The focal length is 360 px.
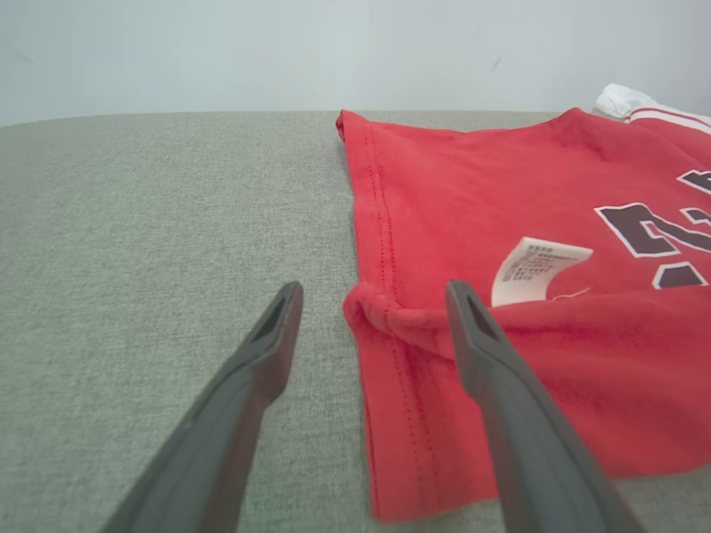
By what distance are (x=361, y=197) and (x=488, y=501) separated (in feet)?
0.503

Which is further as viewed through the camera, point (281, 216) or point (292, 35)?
point (292, 35)

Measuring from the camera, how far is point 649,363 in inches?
5.20

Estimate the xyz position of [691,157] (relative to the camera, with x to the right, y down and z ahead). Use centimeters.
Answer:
(24.4, -8.0, 24.4)

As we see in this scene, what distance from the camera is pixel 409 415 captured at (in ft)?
0.395

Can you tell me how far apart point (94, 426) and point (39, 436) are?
1.9 cm

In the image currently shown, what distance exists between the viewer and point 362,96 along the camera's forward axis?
1.610ft

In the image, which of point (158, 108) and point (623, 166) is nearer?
point (623, 166)

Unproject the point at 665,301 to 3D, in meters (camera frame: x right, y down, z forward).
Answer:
(0.134, 0.015, 0.145)

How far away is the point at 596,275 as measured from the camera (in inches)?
6.62

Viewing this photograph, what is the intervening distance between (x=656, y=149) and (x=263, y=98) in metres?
0.433

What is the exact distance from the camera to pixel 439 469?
0.110 metres

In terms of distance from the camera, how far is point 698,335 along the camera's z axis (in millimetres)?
139

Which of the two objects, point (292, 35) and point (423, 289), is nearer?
point (423, 289)

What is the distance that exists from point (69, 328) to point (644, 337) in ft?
0.783

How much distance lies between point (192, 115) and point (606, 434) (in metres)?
0.356

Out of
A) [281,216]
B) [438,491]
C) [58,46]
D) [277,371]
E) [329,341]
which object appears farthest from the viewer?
[58,46]

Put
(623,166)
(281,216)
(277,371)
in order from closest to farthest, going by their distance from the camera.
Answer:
1. (277,371)
2. (281,216)
3. (623,166)

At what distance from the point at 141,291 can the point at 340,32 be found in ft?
1.355

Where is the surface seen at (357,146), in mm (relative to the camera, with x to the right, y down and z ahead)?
(1, -75, 229)

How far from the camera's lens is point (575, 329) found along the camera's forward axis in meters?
0.139

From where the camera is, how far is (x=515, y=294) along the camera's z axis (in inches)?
5.53

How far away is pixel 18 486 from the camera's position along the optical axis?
109mm
